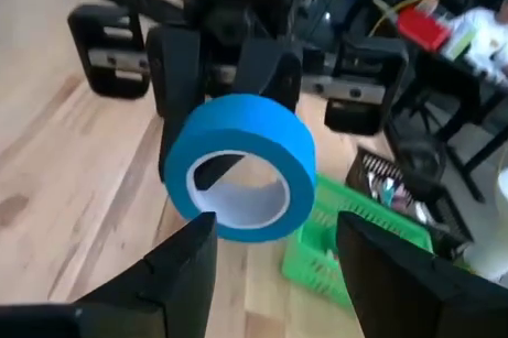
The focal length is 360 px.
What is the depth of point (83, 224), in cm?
28.5
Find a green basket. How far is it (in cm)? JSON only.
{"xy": [311, 268], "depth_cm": 30.9}
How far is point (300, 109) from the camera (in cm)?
60.7
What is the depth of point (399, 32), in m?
2.50
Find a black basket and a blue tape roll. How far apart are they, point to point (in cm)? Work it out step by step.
Black basket: at (451, 237), depth ≈ 42.4 cm
Blue tape roll: at (242, 124), depth ≈ 12.3 cm
Gap across the image ≈ 26.3 cm
Depth gap = 42.4 - 12.3 = 30.1 cm
Distance = √(gap across the image² + depth gap²) = √(26.3² + 30.1²) = 40.0 cm
